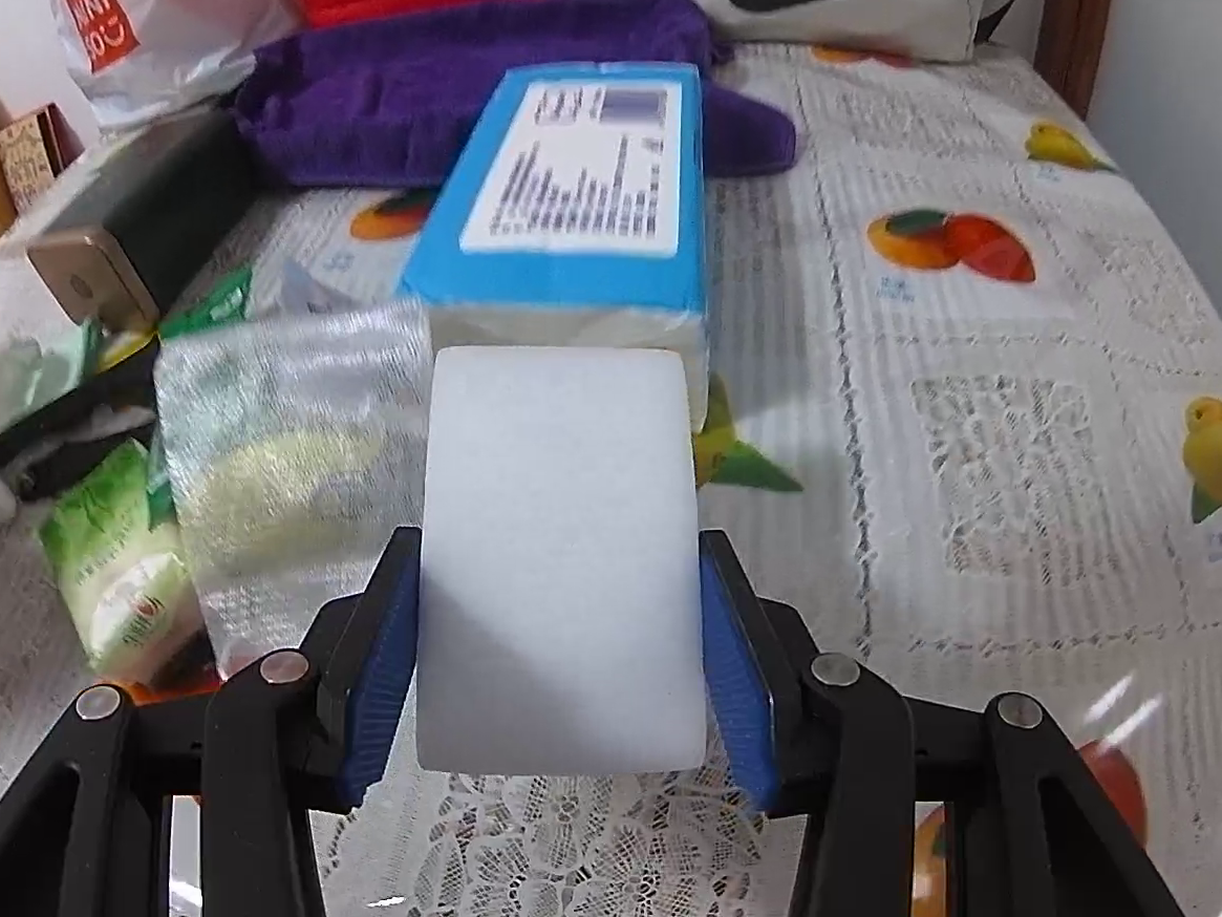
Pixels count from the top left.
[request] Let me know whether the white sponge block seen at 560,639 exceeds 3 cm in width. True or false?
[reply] True.
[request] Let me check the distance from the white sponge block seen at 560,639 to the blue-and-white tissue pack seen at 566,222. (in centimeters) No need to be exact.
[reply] Around 12 cm.
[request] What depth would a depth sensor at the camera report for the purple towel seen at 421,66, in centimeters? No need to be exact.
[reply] Around 44 cm.
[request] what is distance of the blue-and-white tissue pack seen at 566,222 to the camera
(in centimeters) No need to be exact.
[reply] Around 19 cm.
